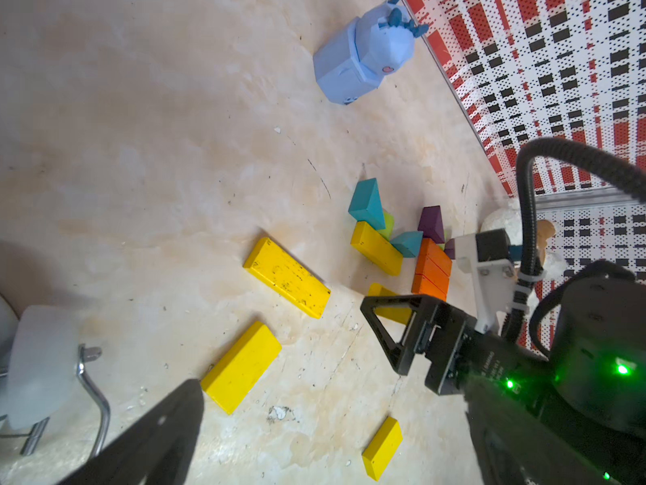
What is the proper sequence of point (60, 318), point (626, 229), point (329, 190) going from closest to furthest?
point (60, 318), point (329, 190), point (626, 229)

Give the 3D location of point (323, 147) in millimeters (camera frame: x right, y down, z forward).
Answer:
(1, -98, 300)

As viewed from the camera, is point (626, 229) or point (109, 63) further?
point (626, 229)

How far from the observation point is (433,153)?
46.9cm

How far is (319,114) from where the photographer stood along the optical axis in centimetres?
29.6

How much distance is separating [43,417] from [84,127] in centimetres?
14.7

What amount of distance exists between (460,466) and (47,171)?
698 millimetres

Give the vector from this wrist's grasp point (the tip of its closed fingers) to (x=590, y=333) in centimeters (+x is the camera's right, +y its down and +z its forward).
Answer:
(13.5, -0.5, 4.1)

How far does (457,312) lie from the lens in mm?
222

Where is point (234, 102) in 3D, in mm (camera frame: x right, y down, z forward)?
(-75, -111, 234)

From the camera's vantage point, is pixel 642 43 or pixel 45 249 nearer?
pixel 45 249

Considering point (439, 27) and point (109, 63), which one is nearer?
point (109, 63)

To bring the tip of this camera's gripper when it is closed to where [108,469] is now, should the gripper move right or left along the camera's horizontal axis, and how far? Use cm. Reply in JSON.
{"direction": "left", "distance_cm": 5.2}

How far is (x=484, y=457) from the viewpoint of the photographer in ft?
0.268

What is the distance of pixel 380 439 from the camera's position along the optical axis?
33.9cm

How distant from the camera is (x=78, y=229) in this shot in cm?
16.9

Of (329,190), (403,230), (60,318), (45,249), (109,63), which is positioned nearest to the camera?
(60,318)

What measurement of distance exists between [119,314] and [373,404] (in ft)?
0.968

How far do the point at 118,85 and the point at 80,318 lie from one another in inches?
5.49

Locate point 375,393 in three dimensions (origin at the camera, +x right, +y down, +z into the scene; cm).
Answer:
(6.8, 18.1, 34.9)

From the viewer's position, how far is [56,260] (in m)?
0.163

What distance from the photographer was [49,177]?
16.2 cm

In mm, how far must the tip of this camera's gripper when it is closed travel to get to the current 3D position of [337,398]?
238

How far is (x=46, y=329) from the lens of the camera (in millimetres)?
128

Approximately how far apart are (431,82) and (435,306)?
16.45 inches

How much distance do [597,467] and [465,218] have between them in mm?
455

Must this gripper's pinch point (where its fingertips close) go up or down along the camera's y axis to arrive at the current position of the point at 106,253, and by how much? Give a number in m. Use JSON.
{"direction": "up", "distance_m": 0.043}
